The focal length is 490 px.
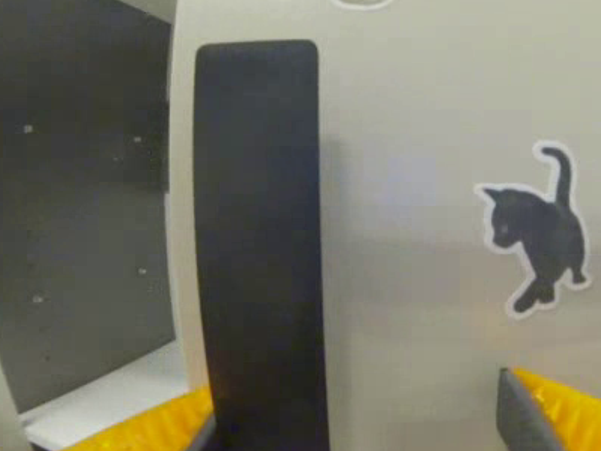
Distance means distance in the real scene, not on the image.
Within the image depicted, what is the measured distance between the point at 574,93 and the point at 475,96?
34mm

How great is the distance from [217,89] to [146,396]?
1.216 feet

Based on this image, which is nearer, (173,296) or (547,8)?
(547,8)

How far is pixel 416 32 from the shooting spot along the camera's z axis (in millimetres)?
141

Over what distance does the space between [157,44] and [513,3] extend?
1.442 ft

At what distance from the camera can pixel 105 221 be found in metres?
0.421

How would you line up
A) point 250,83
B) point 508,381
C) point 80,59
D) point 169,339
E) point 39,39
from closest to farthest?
point 250,83, point 508,381, point 39,39, point 80,59, point 169,339

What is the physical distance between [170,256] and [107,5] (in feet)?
0.987

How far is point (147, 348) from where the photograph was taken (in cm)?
46.8

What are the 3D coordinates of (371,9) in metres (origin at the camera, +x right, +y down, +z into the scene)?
(0.022, -0.081, 0.144)

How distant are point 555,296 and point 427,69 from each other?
0.094 meters

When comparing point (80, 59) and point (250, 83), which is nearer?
point (250, 83)

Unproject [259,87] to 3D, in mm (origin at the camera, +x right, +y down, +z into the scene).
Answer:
(-11, -37, 111)

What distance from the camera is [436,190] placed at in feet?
0.473

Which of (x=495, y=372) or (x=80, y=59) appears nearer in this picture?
(x=495, y=372)

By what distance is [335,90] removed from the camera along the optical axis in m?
0.149

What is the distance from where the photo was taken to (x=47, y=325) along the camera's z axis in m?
0.348

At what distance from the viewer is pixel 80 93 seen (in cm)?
38.2

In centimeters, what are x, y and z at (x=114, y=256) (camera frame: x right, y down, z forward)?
(-17.6, 3.6, 43.2)

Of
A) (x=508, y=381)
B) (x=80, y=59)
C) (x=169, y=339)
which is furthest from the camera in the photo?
(x=169, y=339)

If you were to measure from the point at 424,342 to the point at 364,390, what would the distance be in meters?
0.028

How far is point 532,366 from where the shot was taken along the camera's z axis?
14.1 centimetres

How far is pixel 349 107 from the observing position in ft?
0.486
